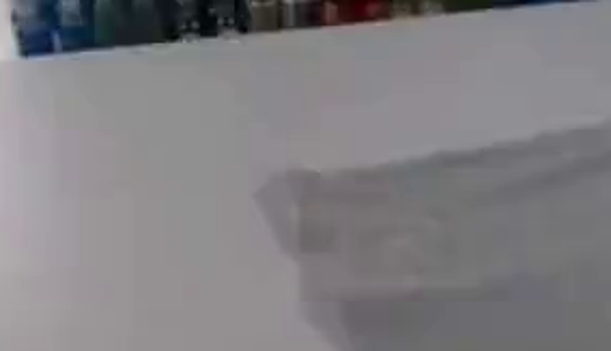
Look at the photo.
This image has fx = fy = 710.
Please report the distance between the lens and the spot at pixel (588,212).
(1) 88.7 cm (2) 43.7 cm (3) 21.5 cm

(2) 43.7 cm

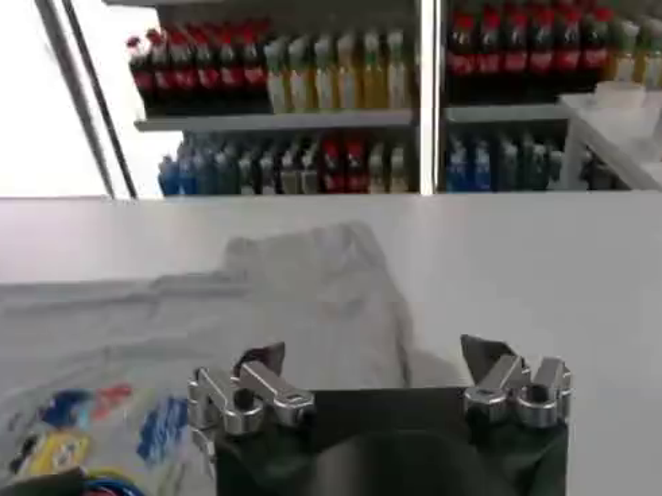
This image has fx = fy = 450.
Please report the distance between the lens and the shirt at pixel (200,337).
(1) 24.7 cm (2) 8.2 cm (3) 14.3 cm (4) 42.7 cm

(4) 42.7 cm

